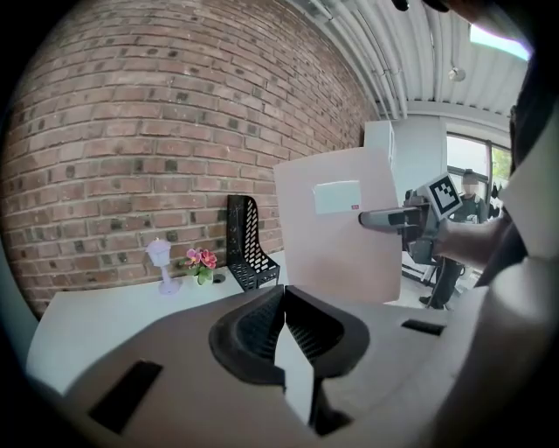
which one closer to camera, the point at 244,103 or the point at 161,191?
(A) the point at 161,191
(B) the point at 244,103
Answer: A
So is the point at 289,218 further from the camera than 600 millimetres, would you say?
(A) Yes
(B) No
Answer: B
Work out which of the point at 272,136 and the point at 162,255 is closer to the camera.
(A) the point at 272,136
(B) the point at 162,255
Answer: B
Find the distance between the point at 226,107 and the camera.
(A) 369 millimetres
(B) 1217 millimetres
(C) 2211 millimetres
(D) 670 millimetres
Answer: A
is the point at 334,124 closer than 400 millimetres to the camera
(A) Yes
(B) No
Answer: B
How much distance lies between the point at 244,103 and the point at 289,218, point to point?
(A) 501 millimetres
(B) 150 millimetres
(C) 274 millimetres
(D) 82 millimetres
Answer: A
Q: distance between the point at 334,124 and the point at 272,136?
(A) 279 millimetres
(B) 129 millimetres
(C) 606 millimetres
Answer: C
